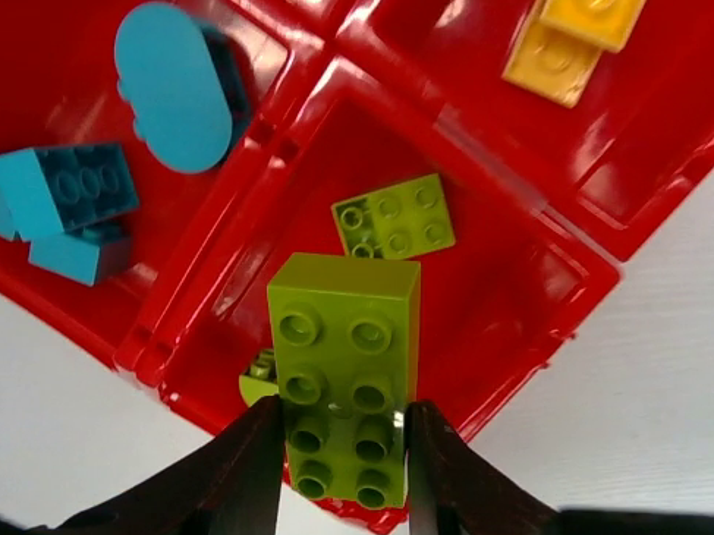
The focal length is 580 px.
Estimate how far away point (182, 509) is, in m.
0.079
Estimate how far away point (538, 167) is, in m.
0.180
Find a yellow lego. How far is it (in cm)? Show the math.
Pixel: (551, 65)
Edge pixels: (521, 31), (596, 65)
Size in pixels = √((596 - 521)² + (65 - 31)²) = 82 px
Actual size ≈ 3.2 cm
Depth = focal length × actual size / size in pixels = 580 × 3.2 / 82 = 22.6 cm
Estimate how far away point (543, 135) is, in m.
0.244
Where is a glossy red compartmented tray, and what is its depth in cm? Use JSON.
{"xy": [376, 84], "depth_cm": 17.5}
